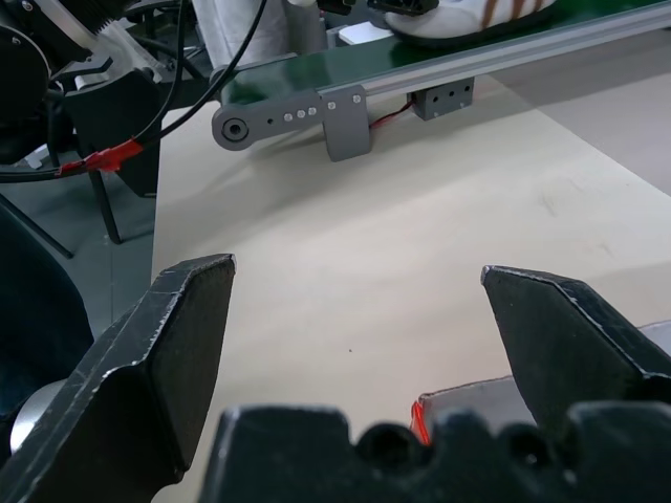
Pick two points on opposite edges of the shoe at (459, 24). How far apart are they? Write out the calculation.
True size ≈ 14.6 cm
Edge pixels: (388, 24), (536, 24)
Size in the image = 536 − 388 = 148 px
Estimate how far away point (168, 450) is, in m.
0.066
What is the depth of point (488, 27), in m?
0.382
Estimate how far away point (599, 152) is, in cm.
34.9
